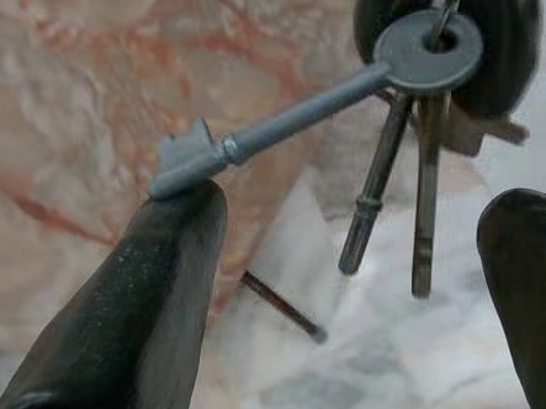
Point x=280, y=391 is how far from the camera, in cm? Tell me briefly.
Along the camera's viewing axis, point x=280, y=391 is 89.4 centimeters out.

Between point x=106, y=10 and point x=346, y=261, which is nearer the lens? Tell me briefly.
Measured from the camera, the closer of point x=346, y=261 and point x=106, y=10 is point x=346, y=261.

Compute the depth of point x=144, y=46 in camera coordinates. Give it in cm. Tell me briefly.
The depth of point x=144, y=46 is 56.4 centimeters.

Work out how far point x=367, y=394 is from the camera's viewpoint. Give it in cm. Tell me briefly.
The camera sees point x=367, y=394 at a depth of 81.8 centimeters.

How far do you reckon point x=346, y=261 is from point x=297, y=399, in cm? Tell me briefly.
distance from point x=346, y=261 to point x=297, y=399 is roughly 81.3 centimeters

